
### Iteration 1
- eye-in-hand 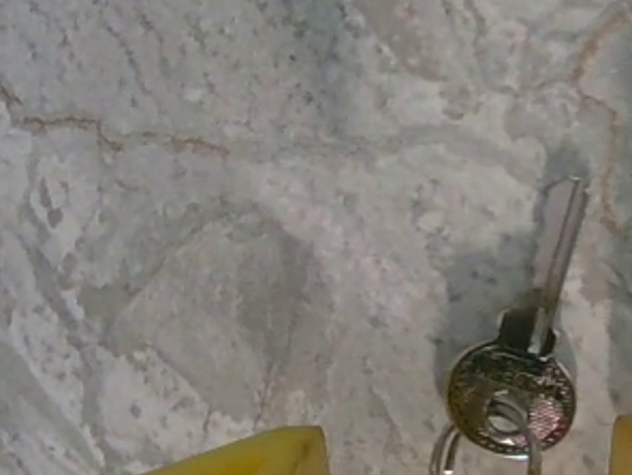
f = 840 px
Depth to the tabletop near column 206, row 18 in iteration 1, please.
Around 4.6 inches.

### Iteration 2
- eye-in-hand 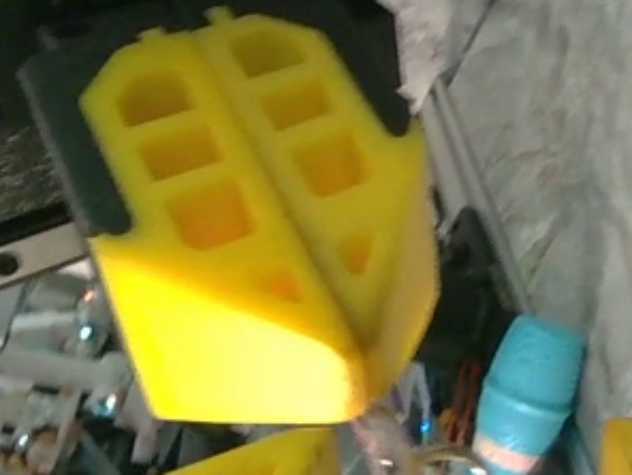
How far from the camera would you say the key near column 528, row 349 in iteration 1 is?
Around 3.9 inches.
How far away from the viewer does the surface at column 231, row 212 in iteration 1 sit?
Around 4.7 inches.
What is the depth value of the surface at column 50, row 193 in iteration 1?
Around 5.2 inches.
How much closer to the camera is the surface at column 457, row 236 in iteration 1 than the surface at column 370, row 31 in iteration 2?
3.0 inches.
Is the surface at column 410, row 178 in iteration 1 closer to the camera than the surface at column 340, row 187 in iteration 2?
Yes.
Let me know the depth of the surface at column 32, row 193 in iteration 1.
Around 5.3 inches.
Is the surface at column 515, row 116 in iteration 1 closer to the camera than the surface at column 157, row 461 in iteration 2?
Yes.
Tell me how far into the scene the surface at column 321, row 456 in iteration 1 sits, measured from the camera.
Around 3.8 inches.
